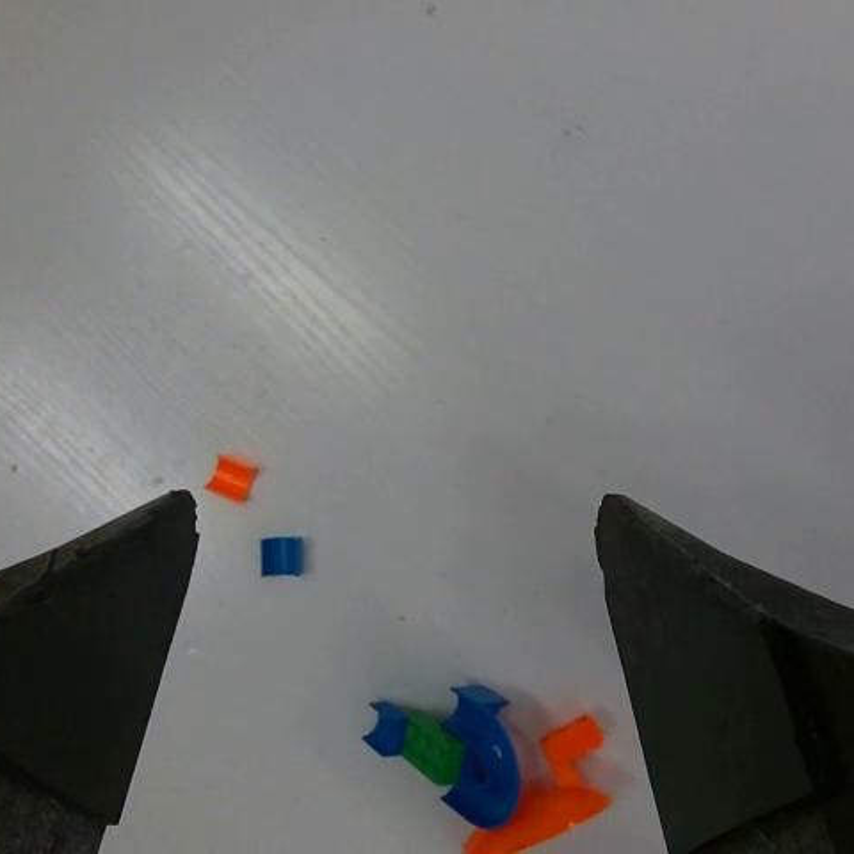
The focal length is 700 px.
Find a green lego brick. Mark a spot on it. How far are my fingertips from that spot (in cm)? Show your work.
Where the fingertips would meet: pixel (393, 509), depth: about 14.9 cm
Green lego brick: pixel (433, 751), depth: about 26.5 cm
Forward = object depth - fingertip depth = 26.5 - 14.9 = 11.6 cm
Right of the fingertips: about 1.1 cm
Down from the fingertips: about 10.7 cm
Distance = sqrt(forward^2 + right^2 + down^2) = sqrt(11.6^2 + 1.1^2 + 10.7^2) = 15.8 cm
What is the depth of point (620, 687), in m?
0.289
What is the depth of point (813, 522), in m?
0.291
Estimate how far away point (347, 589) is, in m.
0.293
